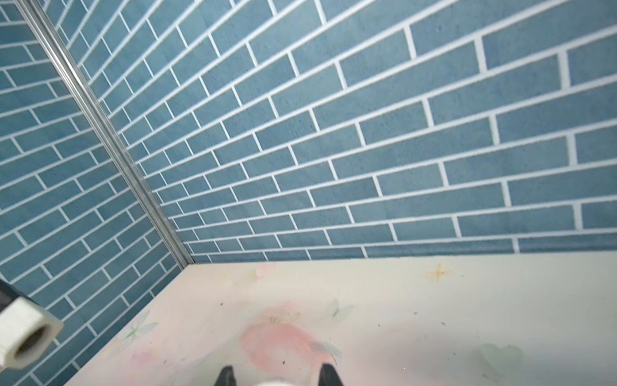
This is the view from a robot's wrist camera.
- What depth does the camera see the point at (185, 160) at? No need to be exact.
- approximately 668 mm
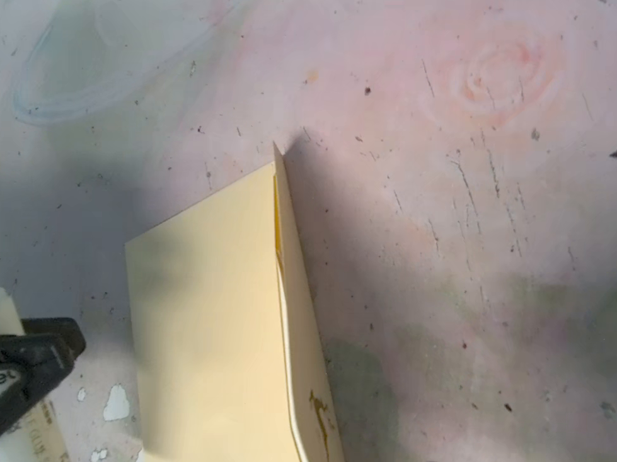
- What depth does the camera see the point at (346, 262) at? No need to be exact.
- approximately 177 mm
